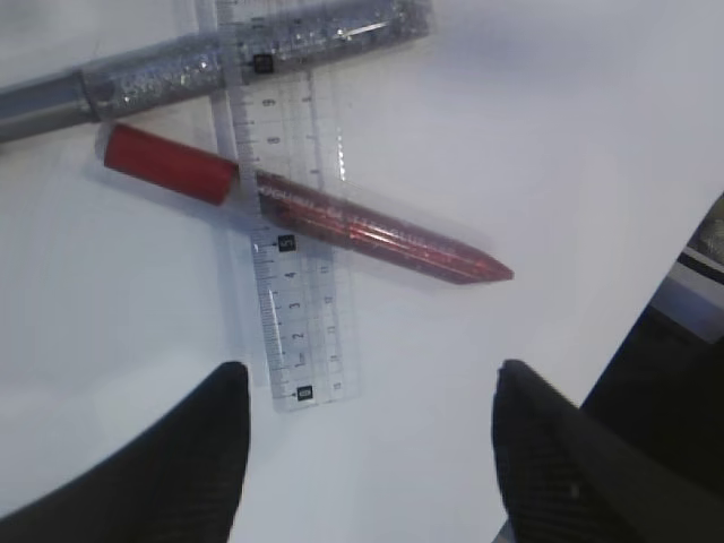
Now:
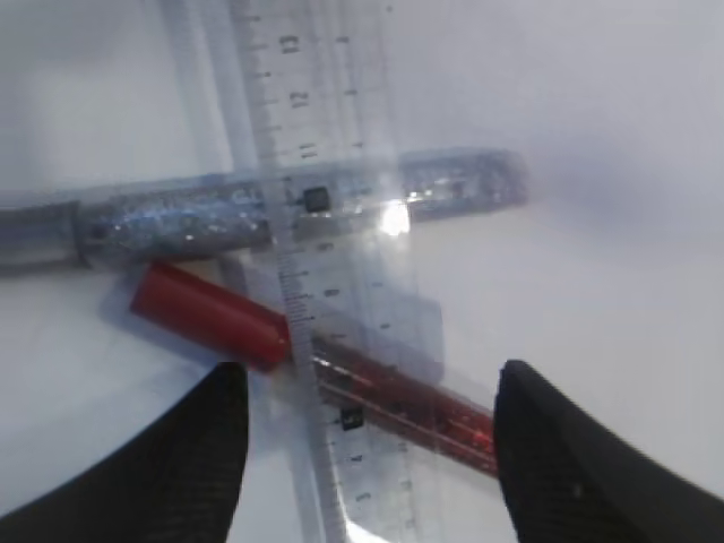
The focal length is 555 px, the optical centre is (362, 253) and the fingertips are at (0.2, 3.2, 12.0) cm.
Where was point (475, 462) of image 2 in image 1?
[392, 256]
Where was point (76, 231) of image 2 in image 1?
[85, 92]
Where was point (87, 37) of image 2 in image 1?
out of view
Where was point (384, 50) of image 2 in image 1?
out of view
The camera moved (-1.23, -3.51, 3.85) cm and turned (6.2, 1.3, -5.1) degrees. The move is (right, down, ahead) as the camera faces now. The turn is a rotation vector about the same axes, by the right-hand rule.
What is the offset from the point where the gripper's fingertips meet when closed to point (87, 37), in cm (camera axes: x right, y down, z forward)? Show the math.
Same point in image 1: out of view, so can't triangulate
Depth by eye ≈ 11.1 cm
Right of the camera = (x − centre x) × depth ÷ focal length = (87 − 362) × 11.1 ÷ 555 = -5.5 cm
Down from the camera = (y − centre y) × depth ÷ focal length = (37 − 253) × 11.1 ÷ 555 = -4.3 cm
Offset = (right, down, depth) − fingertips = (-5.5, -4.3, 11.1) − (0.2, 3.2, 12.0) = (-5.7, -7.5, -0.9) cm
Is that point where the fingertips would close? no
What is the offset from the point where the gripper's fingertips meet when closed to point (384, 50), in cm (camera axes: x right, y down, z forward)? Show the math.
Same point in image 1: out of view, so can't triangulate
Depth by eye ≈ 12.5 cm
Right of the camera = (x − centre x) × depth ÷ focal length = (384 − 362) × 12.5 ÷ 555 = 0.5 cm
Down from the camera = (y − centre y) × depth ÷ focal length = (50 − 253) × 12.5 ÷ 555 = -4.6 cm
Offset = (right, down, depth) − fingertips = (0.5, -4.6, 12.5) − (0.2, 3.2, 12.0) = (0.3, -7.8, 0.5) cm
Is that point where the fingertips would close? no
